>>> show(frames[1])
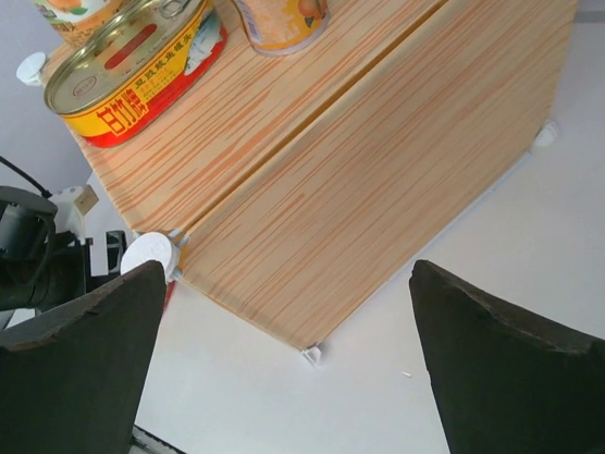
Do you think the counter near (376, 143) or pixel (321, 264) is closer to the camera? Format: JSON {"answer": "counter near (376, 143)"}
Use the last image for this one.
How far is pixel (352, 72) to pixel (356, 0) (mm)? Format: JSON {"answer_mm": 80}
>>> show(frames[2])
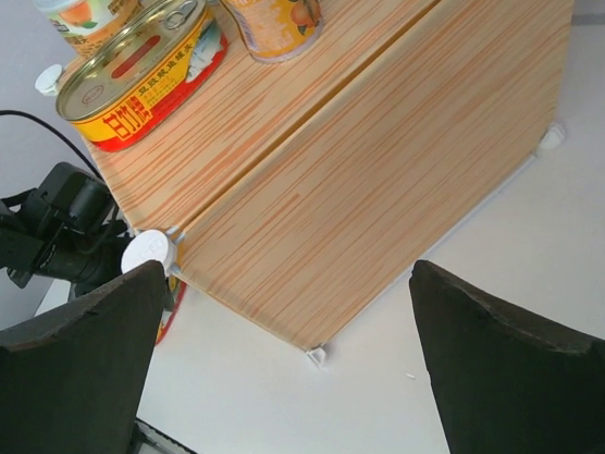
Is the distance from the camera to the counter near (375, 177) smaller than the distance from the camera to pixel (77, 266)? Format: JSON {"answer": true}
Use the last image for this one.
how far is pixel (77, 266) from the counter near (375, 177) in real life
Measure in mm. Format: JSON {"answer_mm": 334}
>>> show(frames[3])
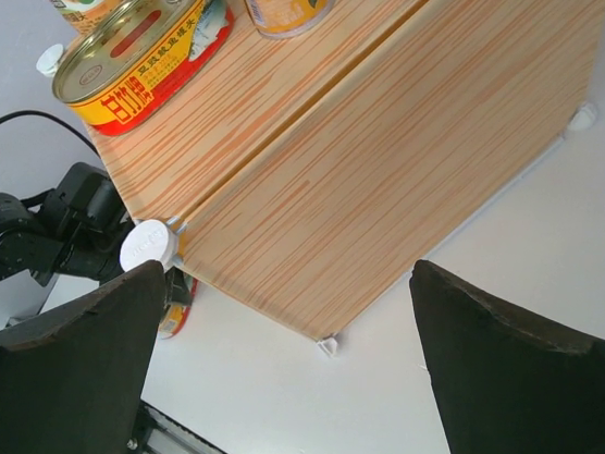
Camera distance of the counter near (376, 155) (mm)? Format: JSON {"answer_mm": 324}
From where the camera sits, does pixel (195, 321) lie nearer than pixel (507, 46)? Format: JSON {"answer": false}
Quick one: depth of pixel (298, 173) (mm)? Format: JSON {"answer_mm": 287}
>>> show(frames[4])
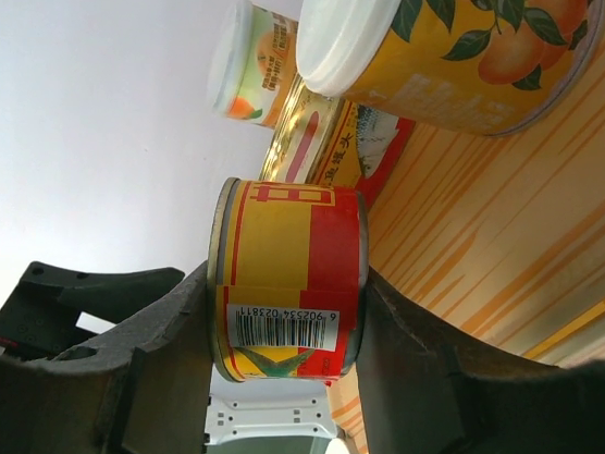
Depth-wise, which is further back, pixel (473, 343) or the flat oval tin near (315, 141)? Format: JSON {"answer": "flat oval tin near (315, 141)"}
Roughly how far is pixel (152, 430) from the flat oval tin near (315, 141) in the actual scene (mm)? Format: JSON {"answer_mm": 172}
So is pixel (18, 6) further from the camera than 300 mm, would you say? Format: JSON {"answer": true}
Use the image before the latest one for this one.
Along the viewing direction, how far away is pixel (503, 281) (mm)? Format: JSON {"answer_mm": 468}
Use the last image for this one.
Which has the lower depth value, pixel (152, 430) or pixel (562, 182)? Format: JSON {"answer": "pixel (152, 430)"}
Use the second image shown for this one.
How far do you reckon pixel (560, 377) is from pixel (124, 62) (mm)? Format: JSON {"answer_mm": 351}
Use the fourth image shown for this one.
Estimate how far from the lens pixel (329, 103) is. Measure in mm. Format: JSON {"answer_mm": 211}
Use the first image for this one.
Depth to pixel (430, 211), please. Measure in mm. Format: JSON {"answer_mm": 471}
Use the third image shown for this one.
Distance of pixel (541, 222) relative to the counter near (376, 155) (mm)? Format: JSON {"answer_mm": 263}
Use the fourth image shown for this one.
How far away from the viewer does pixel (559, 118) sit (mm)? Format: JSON {"answer_mm": 130}
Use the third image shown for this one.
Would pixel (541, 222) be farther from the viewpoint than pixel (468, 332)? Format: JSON {"answer": true}
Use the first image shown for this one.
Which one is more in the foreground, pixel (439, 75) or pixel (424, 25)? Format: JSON {"answer": "pixel (424, 25)"}
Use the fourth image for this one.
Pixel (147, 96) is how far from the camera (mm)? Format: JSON {"answer_mm": 676}
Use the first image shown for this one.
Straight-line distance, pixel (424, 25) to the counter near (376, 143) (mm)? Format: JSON {"answer_mm": 88}
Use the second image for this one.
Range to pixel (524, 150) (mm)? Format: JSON {"answer_mm": 517}
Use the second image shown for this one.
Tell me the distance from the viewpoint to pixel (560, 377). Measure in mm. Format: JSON {"answer_mm": 69}
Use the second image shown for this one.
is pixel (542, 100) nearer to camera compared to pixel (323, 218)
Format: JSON {"answer": false}
